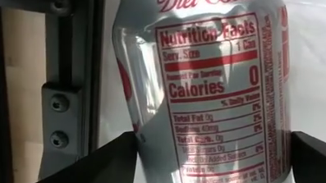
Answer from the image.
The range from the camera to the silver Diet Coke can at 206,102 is 78 mm.
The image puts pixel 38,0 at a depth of 104 mm.
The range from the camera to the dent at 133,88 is 87 mm.
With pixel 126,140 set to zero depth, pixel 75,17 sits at 24 mm.
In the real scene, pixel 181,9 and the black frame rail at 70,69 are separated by 74 mm, point to point.
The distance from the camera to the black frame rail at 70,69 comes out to 129 mm.
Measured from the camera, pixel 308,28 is 124 mm away.
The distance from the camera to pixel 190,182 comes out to 85 mm.
